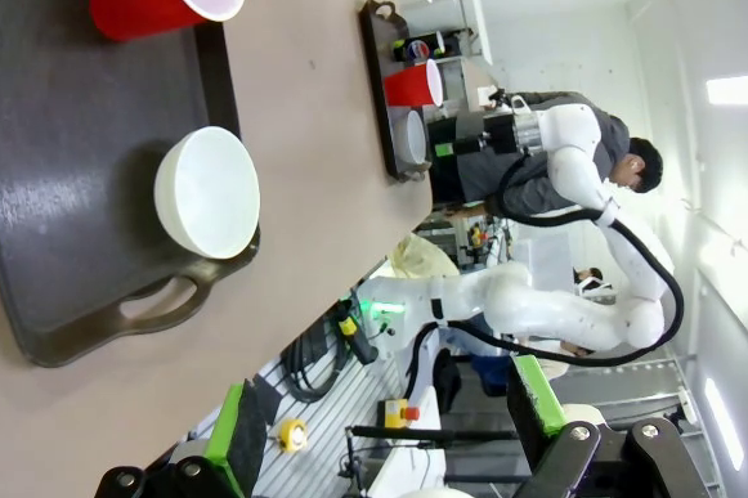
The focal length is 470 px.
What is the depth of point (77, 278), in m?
0.301
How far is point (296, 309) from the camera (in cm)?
59.5
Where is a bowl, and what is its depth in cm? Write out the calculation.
Position in the image: (207, 200)
Opposite edges: (207, 126), (207, 256)
Size in pixels = 256 − 126 = 130 px
True size ≈ 10.7 cm
Distance = focal length × true size / size in pixels = 470 × 10.7 / 130 = 38.7 cm
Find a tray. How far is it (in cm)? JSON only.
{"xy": [74, 115], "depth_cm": 31.0}
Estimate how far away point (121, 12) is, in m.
0.293
